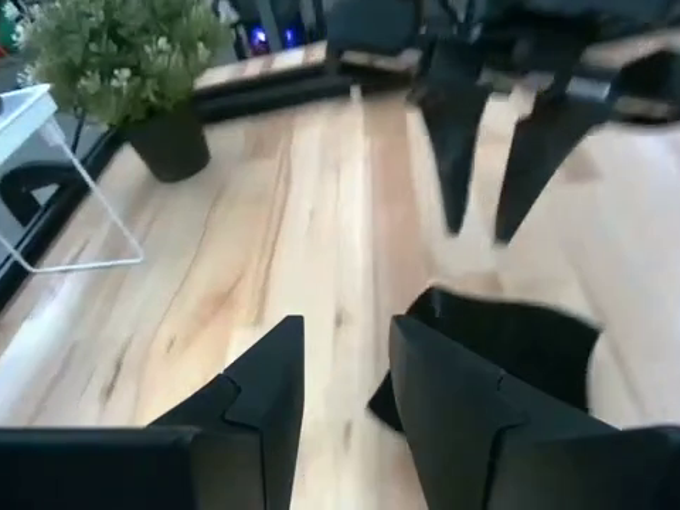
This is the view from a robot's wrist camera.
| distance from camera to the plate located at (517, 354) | 246 mm |
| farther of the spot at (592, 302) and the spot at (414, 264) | The spot at (414, 264) |
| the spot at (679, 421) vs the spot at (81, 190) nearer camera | The spot at (679, 421) |
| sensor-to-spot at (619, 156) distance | 349 mm |
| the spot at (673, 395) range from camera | 220 mm |
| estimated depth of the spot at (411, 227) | 340 mm |
